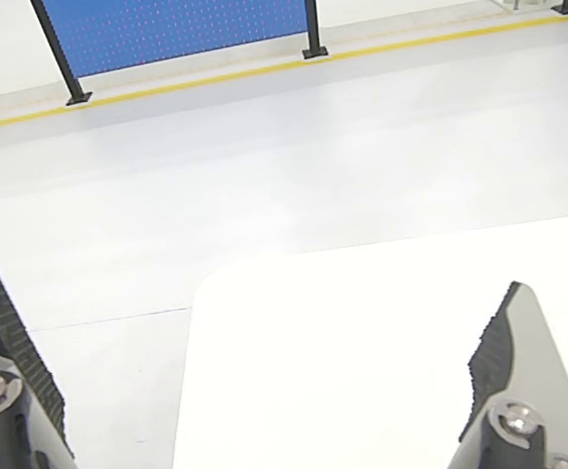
The spot at <383, 247> has a depth from the camera of 50 cm.
From the viewpoint of this photo, the spot at <269, 209> is 177 cm away.
The photo places the spot at <537, 232> at a depth of 49 cm.
From the viewpoint of this photo, the spot at <423, 361> is 39 cm away.
